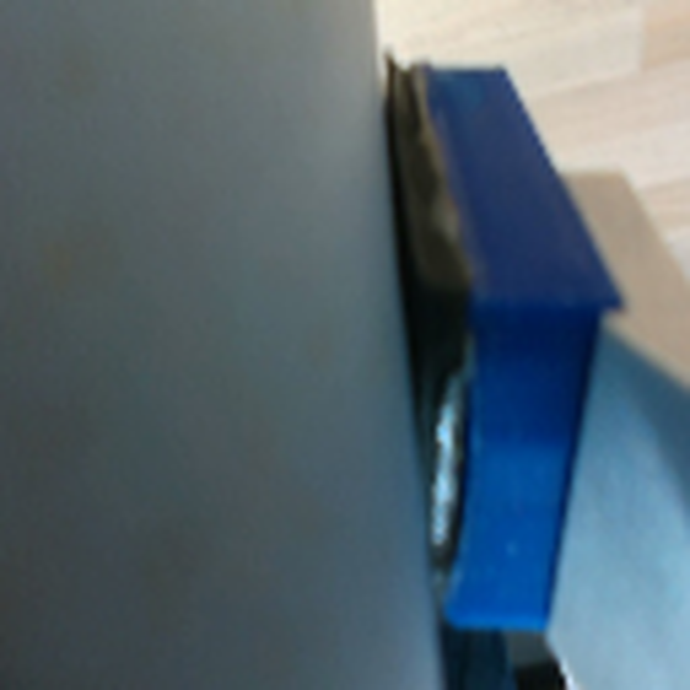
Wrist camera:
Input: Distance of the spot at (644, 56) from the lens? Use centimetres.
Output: 50.4 cm
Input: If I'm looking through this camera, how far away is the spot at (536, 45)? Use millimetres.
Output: 508 mm
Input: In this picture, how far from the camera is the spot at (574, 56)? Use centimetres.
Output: 50.7 cm
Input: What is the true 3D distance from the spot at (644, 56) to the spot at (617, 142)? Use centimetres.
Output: 5.1 cm
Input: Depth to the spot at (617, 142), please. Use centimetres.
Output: 53.0 cm
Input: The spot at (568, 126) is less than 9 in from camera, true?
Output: no
